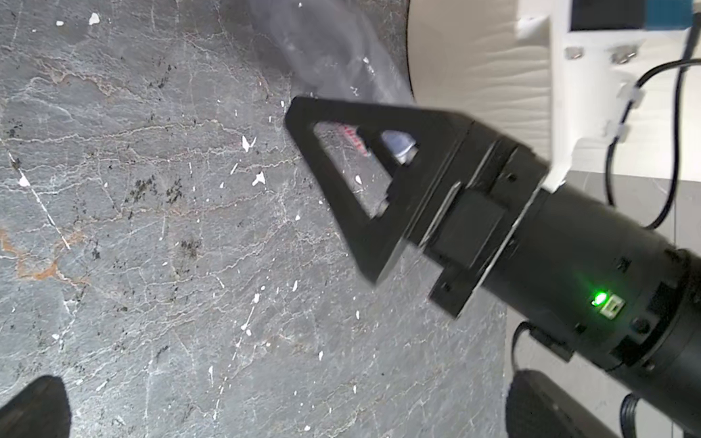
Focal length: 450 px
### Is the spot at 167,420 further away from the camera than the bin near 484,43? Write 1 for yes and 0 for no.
0

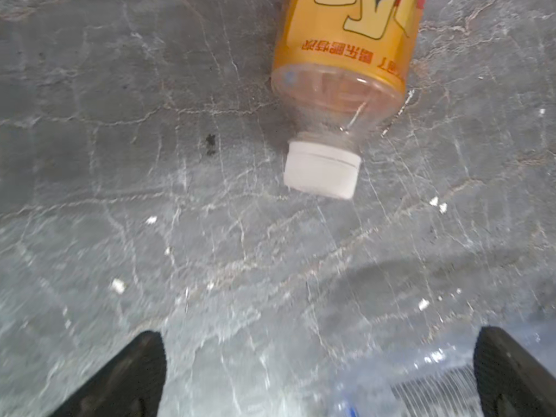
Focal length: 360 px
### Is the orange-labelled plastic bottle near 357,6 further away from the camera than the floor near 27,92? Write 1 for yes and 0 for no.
0

